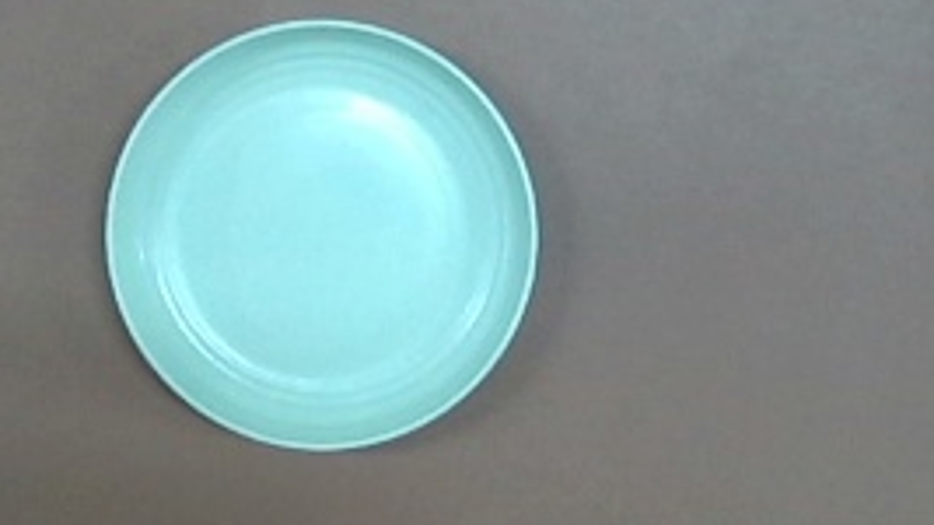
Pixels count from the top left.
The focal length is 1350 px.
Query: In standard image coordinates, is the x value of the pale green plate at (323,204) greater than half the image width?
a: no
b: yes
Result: a
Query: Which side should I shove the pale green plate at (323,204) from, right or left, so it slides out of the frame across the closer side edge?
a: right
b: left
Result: a
